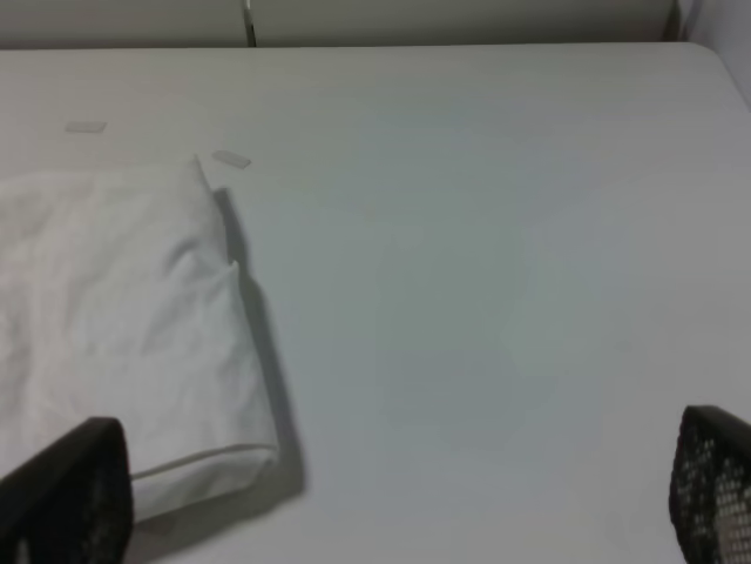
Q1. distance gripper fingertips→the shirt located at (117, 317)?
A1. Close to 32.9 cm.

